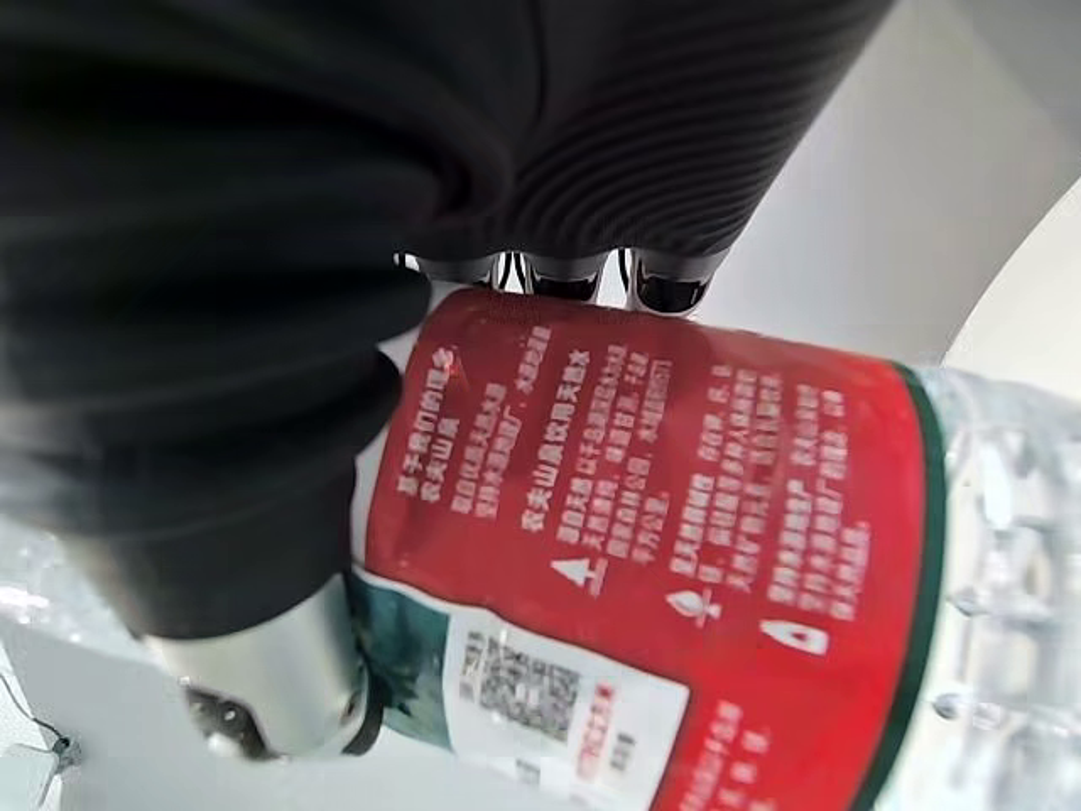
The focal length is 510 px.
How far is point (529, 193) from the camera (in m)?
0.07
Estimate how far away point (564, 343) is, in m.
0.08
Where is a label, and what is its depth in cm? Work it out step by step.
Pixel: (662, 516)
Edge pixels: (370, 515), (914, 614)
Span in the image = √((914 − 370)² + (614 − 515)²) = 553 px
Real span ≈ 7.1 cm
Distance from the camera = focal length × real span ÷ span in the image = 510 × 7.1 ÷ 553 = 6.5 cm
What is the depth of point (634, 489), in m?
0.07
